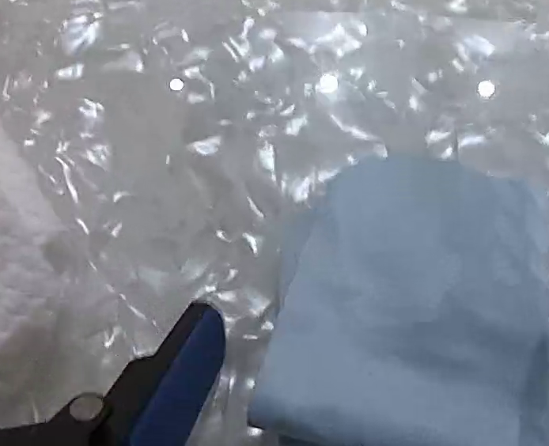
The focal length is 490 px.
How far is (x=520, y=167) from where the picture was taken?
0.394ft

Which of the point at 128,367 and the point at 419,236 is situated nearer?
the point at 128,367

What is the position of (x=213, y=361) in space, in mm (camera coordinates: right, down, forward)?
(-15, 31, 107)

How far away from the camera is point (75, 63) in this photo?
0.501 ft

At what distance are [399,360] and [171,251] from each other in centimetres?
6.3

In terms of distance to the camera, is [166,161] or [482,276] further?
[166,161]

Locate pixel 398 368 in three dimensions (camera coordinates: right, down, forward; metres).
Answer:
(0.025, 0.032, 0.098)

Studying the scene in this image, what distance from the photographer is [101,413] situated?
7.7 centimetres

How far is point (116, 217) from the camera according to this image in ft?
0.43

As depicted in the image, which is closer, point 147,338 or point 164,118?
point 147,338

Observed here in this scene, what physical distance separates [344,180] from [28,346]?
0.326 ft

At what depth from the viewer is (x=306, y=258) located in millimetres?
115

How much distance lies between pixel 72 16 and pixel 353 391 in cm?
16.0

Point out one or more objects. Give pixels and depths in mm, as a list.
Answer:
- folded cloth [412, 335]: 101 mm
- tabletop [309, 19]: 147 mm

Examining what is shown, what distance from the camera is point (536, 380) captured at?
0.10 metres

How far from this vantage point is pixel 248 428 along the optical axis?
107 millimetres

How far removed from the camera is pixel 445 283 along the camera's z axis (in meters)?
0.11

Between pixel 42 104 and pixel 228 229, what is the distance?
82mm
